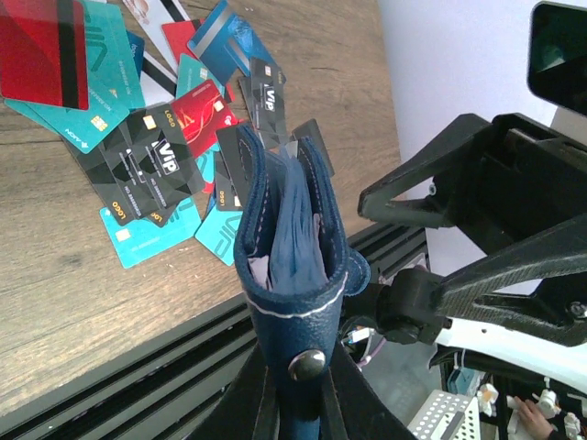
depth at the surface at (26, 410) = 250 mm
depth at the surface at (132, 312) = 306 mm
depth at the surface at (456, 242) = 729 mm
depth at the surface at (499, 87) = 611 mm
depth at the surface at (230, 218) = 383 mm
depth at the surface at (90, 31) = 285 mm
